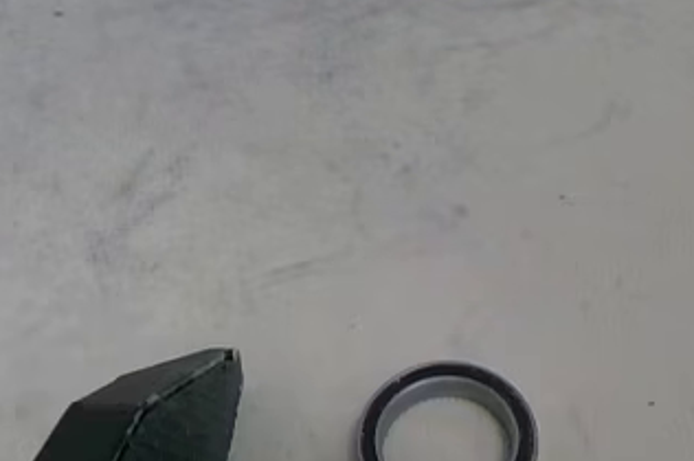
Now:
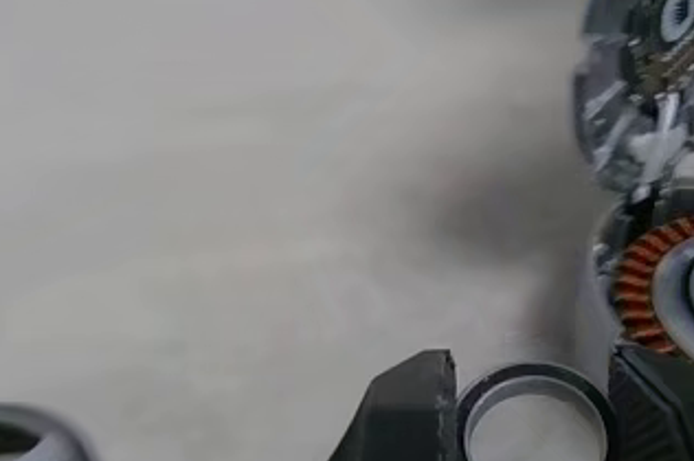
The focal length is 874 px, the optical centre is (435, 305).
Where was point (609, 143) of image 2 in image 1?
out of view
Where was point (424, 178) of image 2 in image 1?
out of view
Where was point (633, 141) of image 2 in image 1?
out of view
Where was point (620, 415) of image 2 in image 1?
on the gripper
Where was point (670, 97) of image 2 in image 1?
out of view
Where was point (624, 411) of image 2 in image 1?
on the gripper
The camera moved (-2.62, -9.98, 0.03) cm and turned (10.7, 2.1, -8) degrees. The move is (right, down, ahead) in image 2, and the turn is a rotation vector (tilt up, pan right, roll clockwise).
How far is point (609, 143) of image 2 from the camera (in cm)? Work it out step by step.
Match in image 1: out of view, so can't triangulate
Estimated depth ≈ 20.5 cm
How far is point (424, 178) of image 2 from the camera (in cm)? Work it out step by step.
Match in image 1: out of view, so can't triangulate
Estimated depth ≈ 26.9 cm
